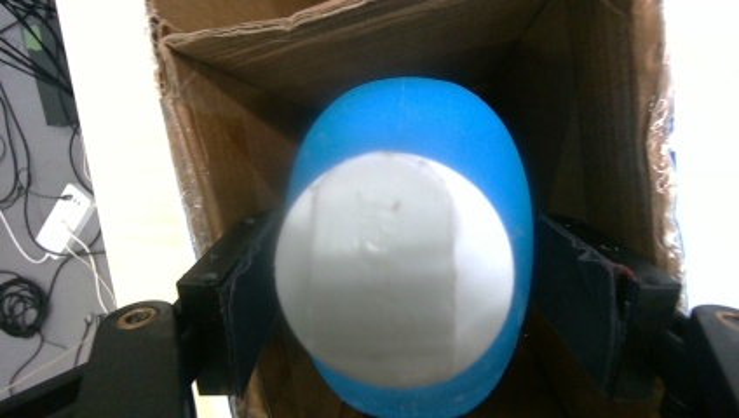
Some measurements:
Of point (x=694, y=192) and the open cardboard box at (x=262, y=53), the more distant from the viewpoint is point (x=694, y=192).
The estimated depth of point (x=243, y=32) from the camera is 78 mm.
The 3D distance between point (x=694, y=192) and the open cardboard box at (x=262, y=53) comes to 244 mm.
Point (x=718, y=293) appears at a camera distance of 216 mm.
